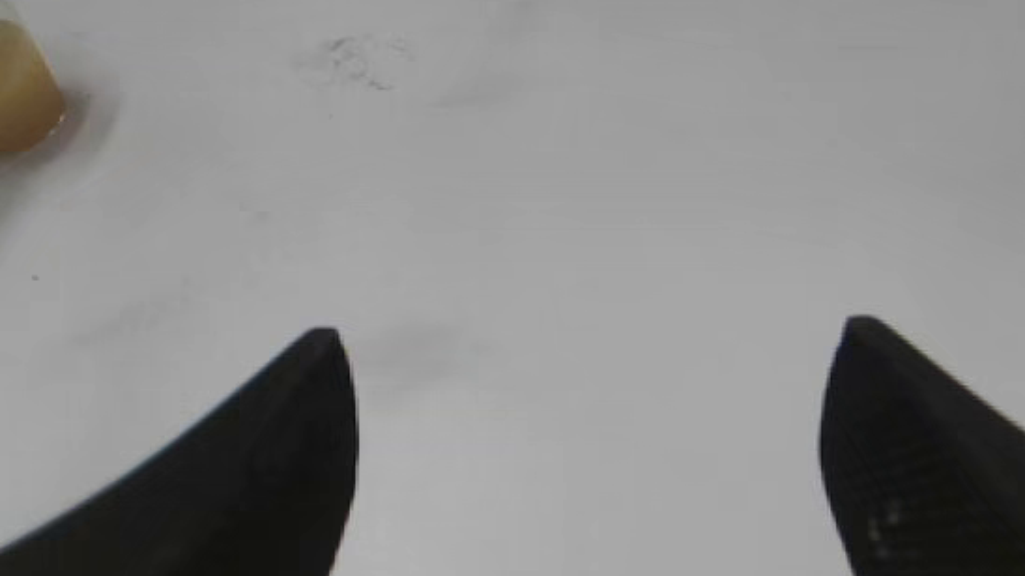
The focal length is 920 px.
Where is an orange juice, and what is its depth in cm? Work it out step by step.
Location: (30, 100)
Endpoints: (32, 40), (32, 146)
Size in the image = 146 - 40 = 106 px
Physical size ≈ 5.1 cm
Distance = focal length * physical size / size in the image = 920 * 5.1 / 106 = 44.3 cm
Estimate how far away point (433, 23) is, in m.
0.495
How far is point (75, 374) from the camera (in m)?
0.367
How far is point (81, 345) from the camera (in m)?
0.375
